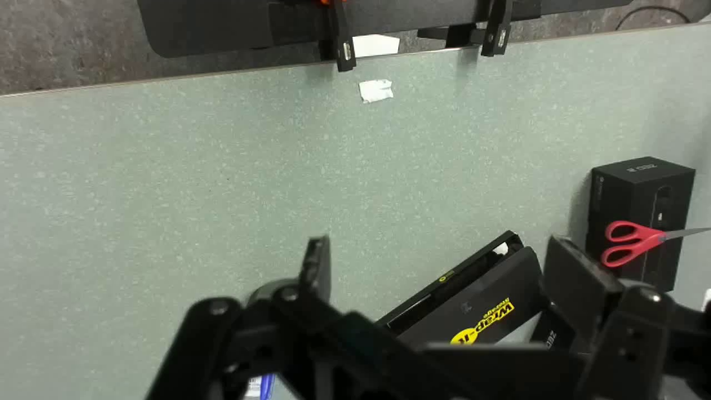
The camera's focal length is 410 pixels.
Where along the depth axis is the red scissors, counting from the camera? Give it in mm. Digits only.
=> 604
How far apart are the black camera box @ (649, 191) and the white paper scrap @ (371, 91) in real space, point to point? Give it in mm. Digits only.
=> 423
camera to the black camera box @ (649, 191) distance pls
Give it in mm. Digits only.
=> 581
